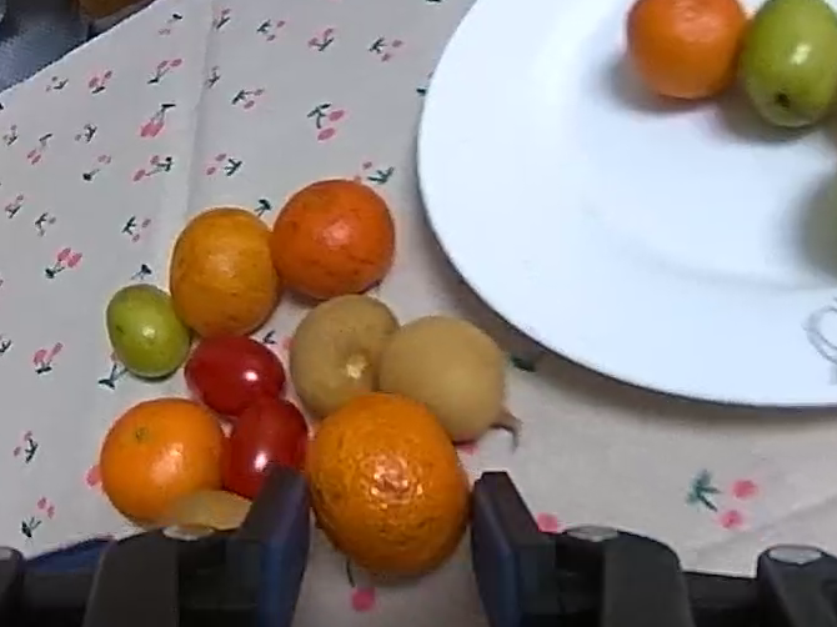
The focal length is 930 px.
If the camera had to face the red cherry tomato near column 269, row 434 squarely, which way would it rotate, left or right? left
Say the red cherry tomato near column 269, row 434 is blown leftward. Does it drift toward the edge or the middle of the image? the edge
If the orange near column 386, row 472 and the red cherry tomato near column 269, row 434 were towed in a line straight toward the camera, would the red cherry tomato near column 269, row 434 be in front? no
